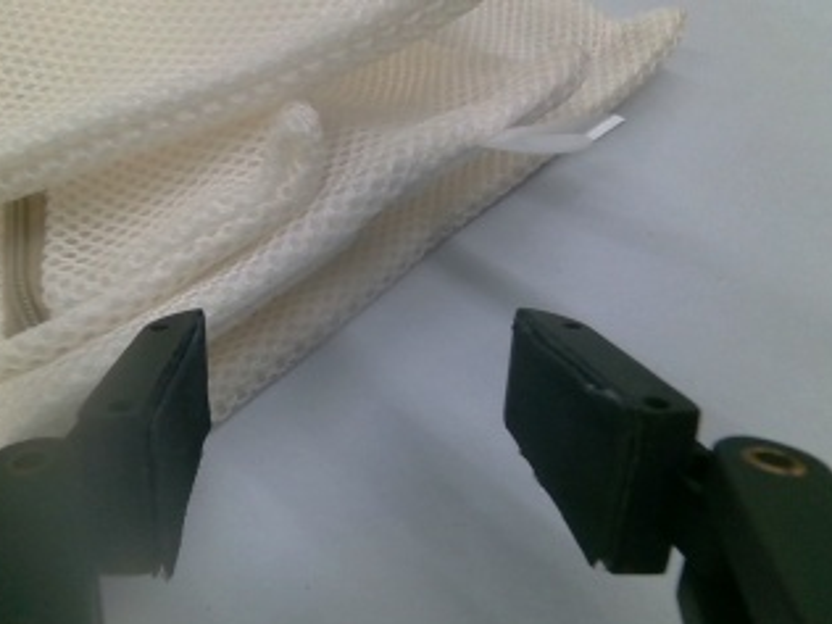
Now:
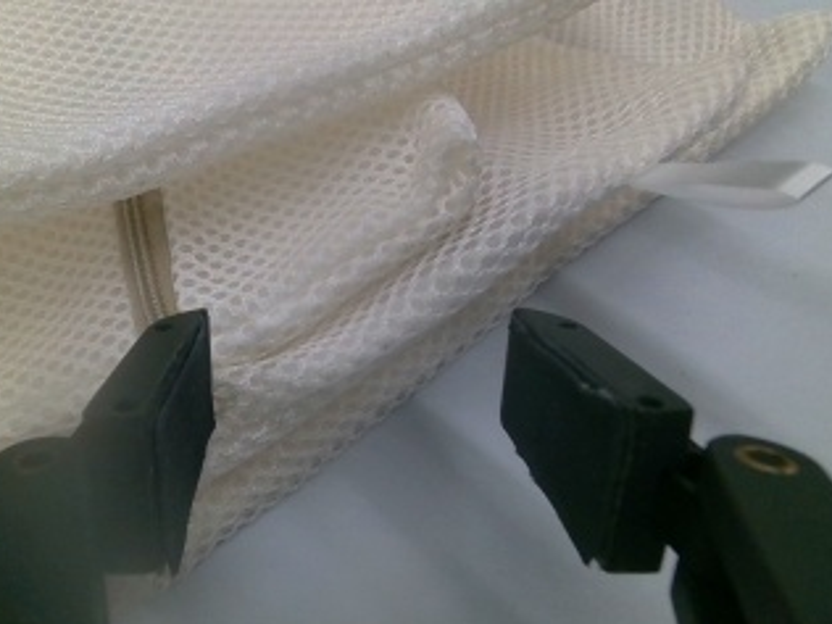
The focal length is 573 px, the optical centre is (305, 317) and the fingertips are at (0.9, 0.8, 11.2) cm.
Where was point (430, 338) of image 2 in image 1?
[317, 297]
